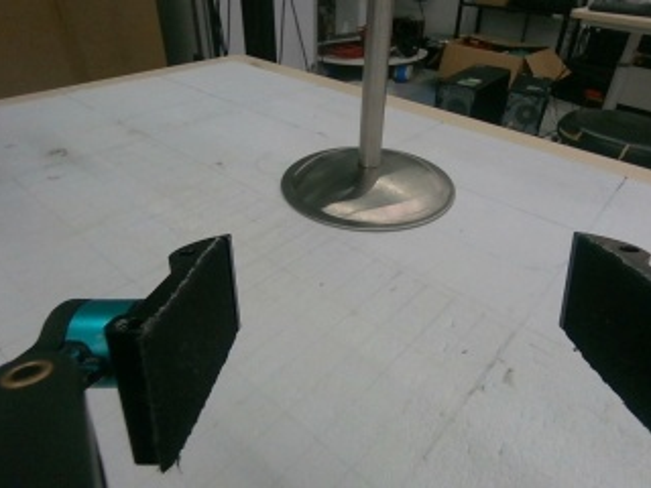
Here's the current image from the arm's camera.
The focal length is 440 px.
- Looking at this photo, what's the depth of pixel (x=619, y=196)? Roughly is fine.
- Maybe 37 cm.
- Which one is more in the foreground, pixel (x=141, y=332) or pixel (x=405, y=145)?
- Pixel (x=141, y=332) is nearer the lens.
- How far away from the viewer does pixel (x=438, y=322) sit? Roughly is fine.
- I'd say 25 cm.
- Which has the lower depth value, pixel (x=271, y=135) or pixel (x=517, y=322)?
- Pixel (x=517, y=322), I think.
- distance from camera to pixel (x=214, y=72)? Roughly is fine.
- Estimated at 67 cm.
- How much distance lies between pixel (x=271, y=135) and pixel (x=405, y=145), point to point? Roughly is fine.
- Close to 14 cm.
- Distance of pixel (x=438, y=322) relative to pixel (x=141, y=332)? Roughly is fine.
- roughly 21 cm
